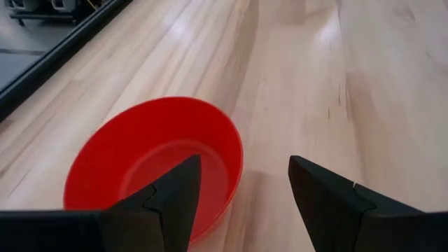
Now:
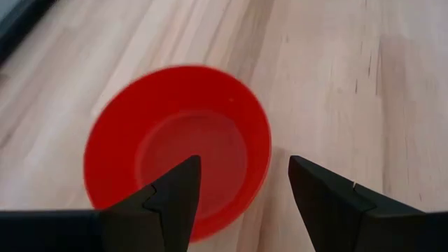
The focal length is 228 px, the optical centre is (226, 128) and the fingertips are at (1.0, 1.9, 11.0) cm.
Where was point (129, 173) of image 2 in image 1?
[113, 198]
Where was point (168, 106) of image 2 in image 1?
[156, 136]
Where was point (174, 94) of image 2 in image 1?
[162, 123]
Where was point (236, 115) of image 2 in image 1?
[217, 142]
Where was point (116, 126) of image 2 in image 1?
[105, 150]
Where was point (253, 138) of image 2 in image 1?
[231, 160]
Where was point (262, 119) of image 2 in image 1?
[238, 144]
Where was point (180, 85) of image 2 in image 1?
[168, 114]
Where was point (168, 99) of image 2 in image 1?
[156, 129]
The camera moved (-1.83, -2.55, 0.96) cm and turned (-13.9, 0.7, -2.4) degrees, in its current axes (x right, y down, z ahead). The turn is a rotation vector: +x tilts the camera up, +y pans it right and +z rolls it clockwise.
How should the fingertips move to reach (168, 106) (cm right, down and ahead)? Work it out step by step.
Same point in image 1: (156, 136)
Lens distortion: small
Without the rotation = (156, 136) rotated by (13.9, -0.7, 2.4) degrees = (152, 77)
Parallax in y = 77 − 106 = -29 px
Pixels from centre = 77 − 128 = -51 px
Depth = (focal length × move down − pixels from centre × move ahead) ÷ parallax = (228 × (-2.55) − (-51) × 0.96) ÷ (-29) = (-581.4 − (-48.96)) ÷ (-29) = -532.44 ÷ (-29) = 18.4 cm
Right of the camera = (x − centre x) × depth ÷ focal length = (168 − 226) × 18.4 ÷ 228 = -4.7 cm
Down from the camera = (y − centre y) × depth ÷ focal length = (106 − 128) × 18.4 ÷ 228 = -1.8 cm
Offset = (right, down, depth) − fingertips = (-4.7, -1.8, 18.4) − (1.0, 1.9, 11.0) = (-5.7, -3.7, 7.4) cm
Between the fingers? no
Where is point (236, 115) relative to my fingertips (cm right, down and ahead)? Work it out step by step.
Same point in image 1: (217, 142)
Lens distortion: small
Without the rotation = (217, 142) rotated by (13.9, -0.7, 2.4) degrees = (215, 86)
Parallax in y = 86 − 115 = -29 px
Pixels from centre = 86 − 128 = -42 px
Depth = (focal length × move down − pixels from centre × move ahead) ÷ parallax = (228 × (-2.55) − (-42) × 0.96) ÷ (-29) = (-581.4 − (-40.32)) ÷ (-29) = -541.08 ÷ (-29) = 18.7 cm
Right of the camera = (x − centre x) × depth ÷ focal length = (236 − 226) × 18.7 ÷ 228 = 0.8 cm
Down from the camera = (y − centre y) × depth ÷ focal length = (115 − 128) × 18.7 ÷ 228 = -1.1 cm
Offset = (right, down, depth) − fingertips = (0.8, -1.1, 18.7) − (1.0, 1.9, 11.0) = (-0.2, -3.0, 7.7) cm
Between the fingers? no
